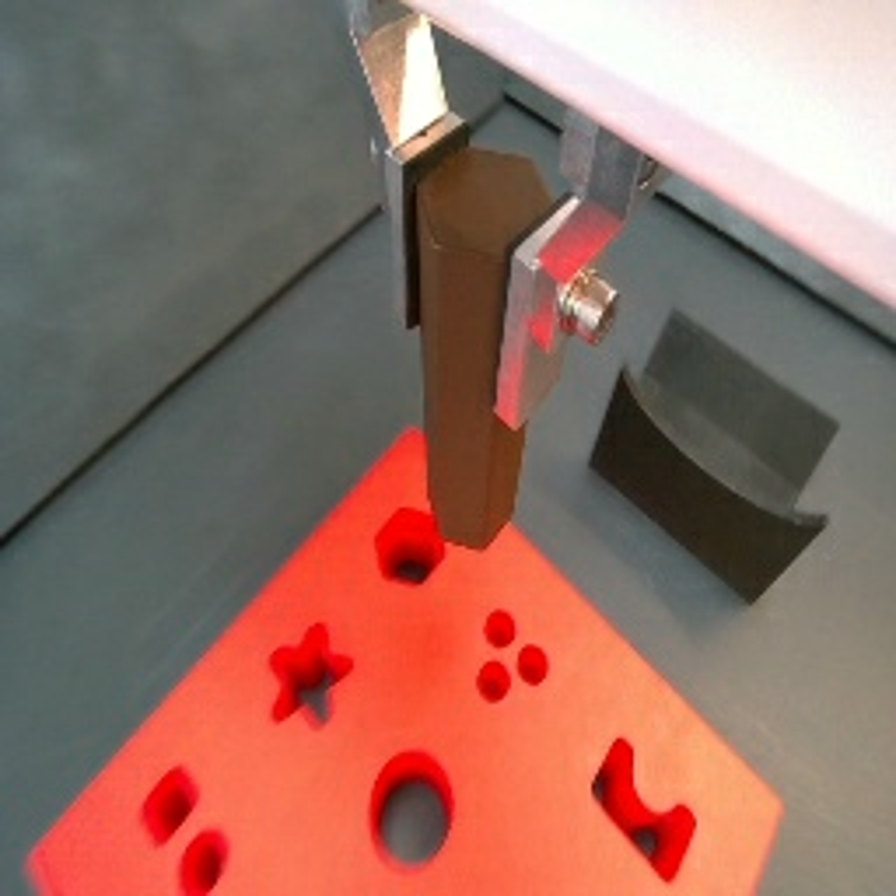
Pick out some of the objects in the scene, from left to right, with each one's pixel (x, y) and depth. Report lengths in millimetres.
1. red board with holes: [383, 652], 266 mm
2. black curved block: [712, 449], 376 mm

